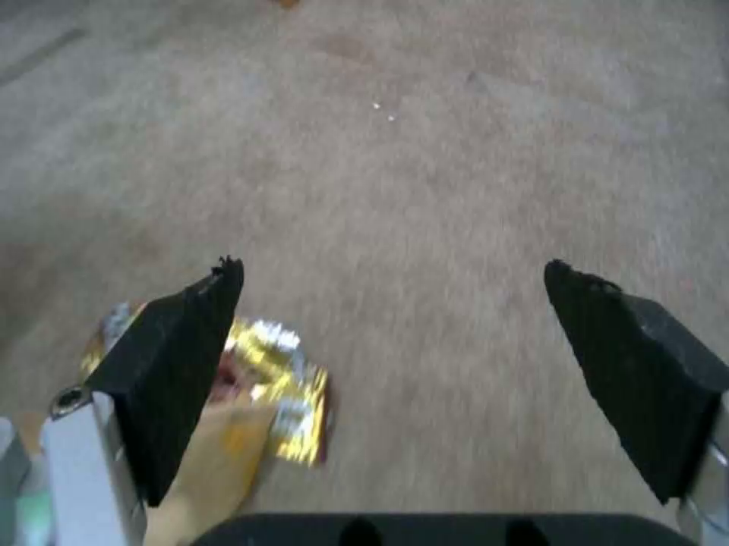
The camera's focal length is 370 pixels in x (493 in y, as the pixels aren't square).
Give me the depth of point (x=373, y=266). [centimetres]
35.7

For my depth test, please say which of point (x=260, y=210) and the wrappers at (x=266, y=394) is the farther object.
point (x=260, y=210)

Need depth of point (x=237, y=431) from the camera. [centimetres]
24.0

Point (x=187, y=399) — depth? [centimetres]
9.4

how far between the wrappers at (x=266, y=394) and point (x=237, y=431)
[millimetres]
33

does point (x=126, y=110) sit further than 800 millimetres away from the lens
no

